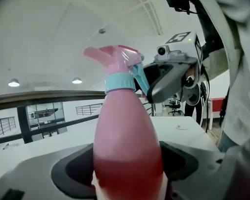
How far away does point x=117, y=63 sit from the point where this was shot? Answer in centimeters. 7.8 centimeters
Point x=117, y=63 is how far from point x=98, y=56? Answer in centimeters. 2.3 centimeters
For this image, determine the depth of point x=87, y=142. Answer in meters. 0.276 meters
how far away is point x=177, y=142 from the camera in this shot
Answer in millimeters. 193 millimeters
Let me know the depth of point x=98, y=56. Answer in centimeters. 7.7 centimeters
